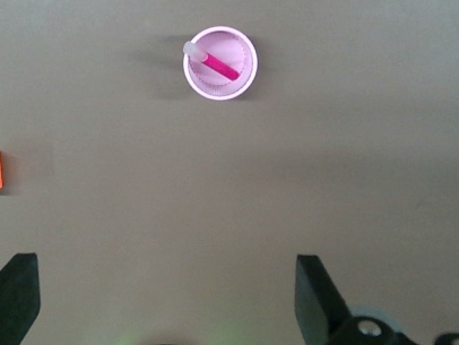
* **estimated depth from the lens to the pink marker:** 53 cm
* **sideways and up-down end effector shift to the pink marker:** right by 1 cm, up by 11 cm
